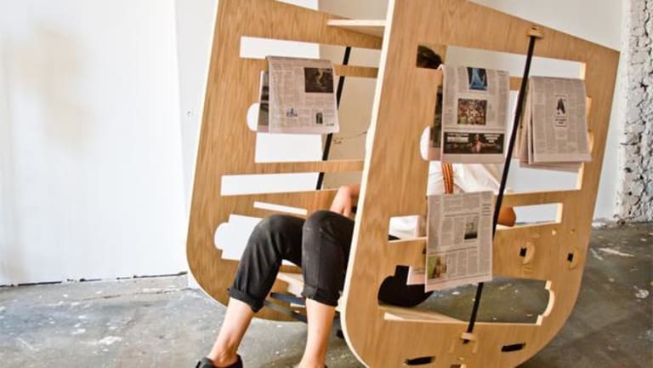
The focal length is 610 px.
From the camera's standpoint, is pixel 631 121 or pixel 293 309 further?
pixel 631 121

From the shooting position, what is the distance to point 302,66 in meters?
1.81

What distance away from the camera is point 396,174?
133 centimetres

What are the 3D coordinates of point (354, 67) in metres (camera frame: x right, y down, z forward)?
(0.09, -0.36, 1.90)

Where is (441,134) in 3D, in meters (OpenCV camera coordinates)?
(0.25, -0.11, 1.35)

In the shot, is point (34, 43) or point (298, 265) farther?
point (34, 43)

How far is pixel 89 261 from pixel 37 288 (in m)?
0.23

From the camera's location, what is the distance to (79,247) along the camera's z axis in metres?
2.64

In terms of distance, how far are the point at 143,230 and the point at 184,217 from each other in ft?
0.65

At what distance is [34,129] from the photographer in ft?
8.34

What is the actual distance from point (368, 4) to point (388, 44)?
5.89ft

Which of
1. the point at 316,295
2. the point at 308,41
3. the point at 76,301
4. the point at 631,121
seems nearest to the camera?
the point at 316,295

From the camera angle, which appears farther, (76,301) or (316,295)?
(76,301)

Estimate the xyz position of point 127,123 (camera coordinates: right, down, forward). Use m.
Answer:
(-0.85, -0.26, 2.60)

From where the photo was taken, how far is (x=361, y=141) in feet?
9.77

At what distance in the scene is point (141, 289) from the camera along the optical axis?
8.39ft

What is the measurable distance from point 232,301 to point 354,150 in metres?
1.49

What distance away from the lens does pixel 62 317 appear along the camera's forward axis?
225 centimetres

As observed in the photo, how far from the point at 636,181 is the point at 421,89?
108 inches

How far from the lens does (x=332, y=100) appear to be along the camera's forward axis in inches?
73.6

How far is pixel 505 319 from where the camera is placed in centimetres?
221

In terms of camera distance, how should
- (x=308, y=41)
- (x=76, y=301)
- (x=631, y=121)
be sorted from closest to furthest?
(x=308, y=41) → (x=76, y=301) → (x=631, y=121)

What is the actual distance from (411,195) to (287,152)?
1220mm
